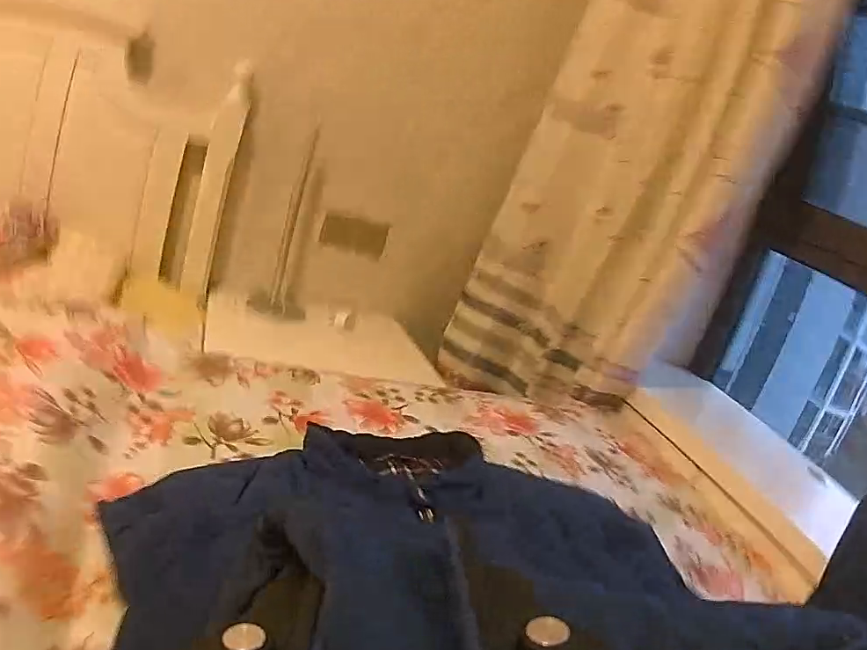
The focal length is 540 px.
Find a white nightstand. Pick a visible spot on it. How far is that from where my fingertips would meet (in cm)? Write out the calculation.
Where the fingertips would meet: pixel (391, 536), depth ≈ 13.1 cm
White nightstand: pixel (375, 349), depth ≈ 122.8 cm
Ahead = object depth − fingertip depth = 122.8 − 13.1 = 109.7 cm
Right of the fingertips ≈ -3.7 cm
Down from the fingertips ≈ -13.9 cm
Distance = √(ahead² + right² + down²) = √(109.7² + (-3.7)² + (-13.9)²) = 110.6 cm
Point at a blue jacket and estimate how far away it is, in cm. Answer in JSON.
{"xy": [209, 516], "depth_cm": 37.2}
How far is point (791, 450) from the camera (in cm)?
89.6
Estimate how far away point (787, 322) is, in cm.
113.7
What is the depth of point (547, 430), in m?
0.77
